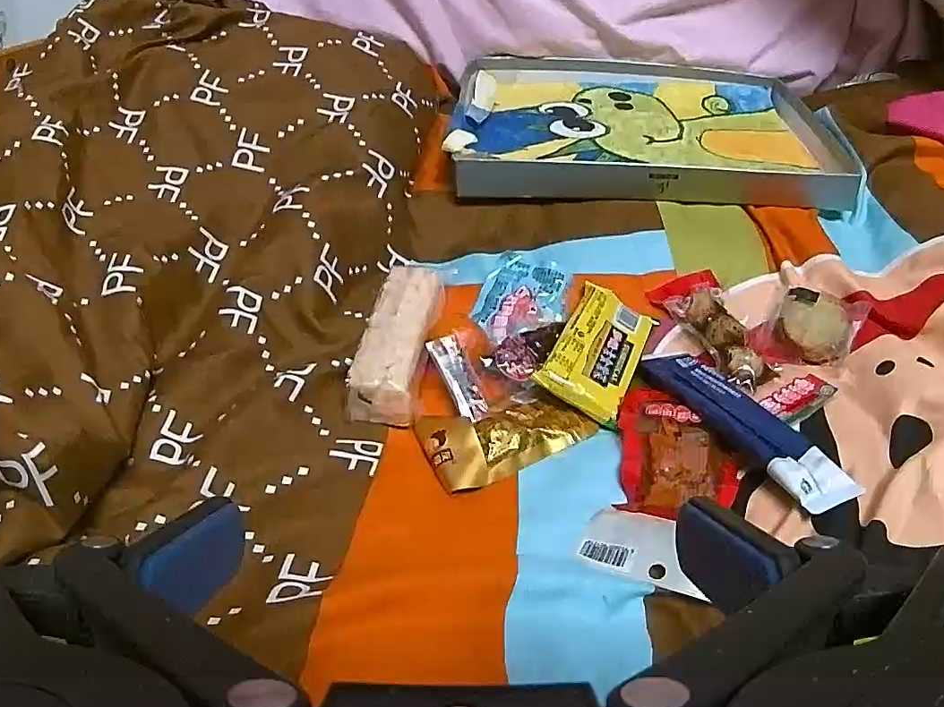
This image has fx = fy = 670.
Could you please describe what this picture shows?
Several small packaged snacks lie on a colourful patterned bedspread in front of a shallow box with a cartoon picture inside, with the gripper's two jaws in the foreground.
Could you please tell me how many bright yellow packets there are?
Just one.
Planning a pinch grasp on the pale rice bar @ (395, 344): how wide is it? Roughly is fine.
4 centimeters
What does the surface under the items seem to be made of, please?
It seems to be made of soft fabric.
